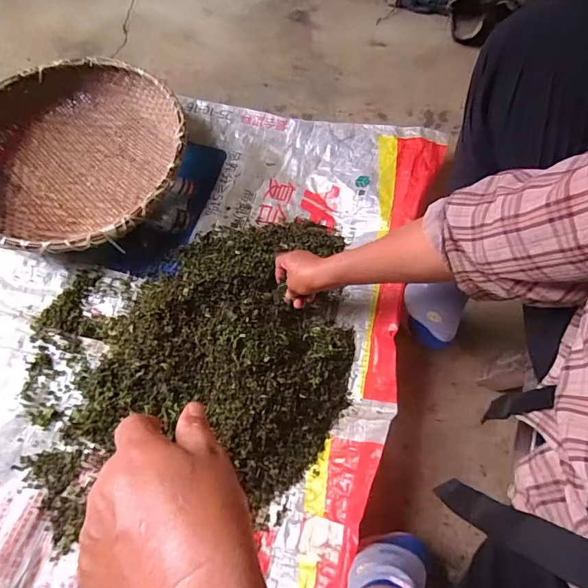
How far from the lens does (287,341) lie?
0.680 metres

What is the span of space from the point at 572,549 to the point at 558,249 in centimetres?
21.2

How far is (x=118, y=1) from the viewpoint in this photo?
111.3cm

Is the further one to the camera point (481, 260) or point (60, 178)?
point (60, 178)

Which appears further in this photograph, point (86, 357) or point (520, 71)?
point (86, 357)

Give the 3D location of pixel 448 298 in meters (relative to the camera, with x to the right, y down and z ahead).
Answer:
(0.230, 0.005, 0.620)

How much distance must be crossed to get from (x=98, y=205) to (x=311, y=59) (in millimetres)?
627

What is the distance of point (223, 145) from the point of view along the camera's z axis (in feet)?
2.872

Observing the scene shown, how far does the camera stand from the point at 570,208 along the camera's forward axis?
297 millimetres

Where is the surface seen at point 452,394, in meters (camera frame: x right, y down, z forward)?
(0.266, 0.166, 0.712)

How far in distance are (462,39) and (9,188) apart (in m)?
1.099

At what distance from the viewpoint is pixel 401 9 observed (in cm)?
103.1

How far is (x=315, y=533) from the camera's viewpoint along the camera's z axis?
0.595 metres

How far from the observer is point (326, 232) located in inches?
31.19

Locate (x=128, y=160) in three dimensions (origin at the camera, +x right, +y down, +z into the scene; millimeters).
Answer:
(-357, -289, 850)

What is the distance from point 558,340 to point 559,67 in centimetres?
29.1

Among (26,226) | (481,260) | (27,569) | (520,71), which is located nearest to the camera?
(481,260)

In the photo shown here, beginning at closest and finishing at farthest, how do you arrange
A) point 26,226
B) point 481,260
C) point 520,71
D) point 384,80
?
point 481,260 → point 520,71 → point 26,226 → point 384,80

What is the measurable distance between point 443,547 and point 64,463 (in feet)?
1.933

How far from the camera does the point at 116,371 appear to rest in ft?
2.186

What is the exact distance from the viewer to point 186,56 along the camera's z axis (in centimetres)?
93.5

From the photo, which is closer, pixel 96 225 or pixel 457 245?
pixel 457 245

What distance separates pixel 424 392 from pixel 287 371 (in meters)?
0.242
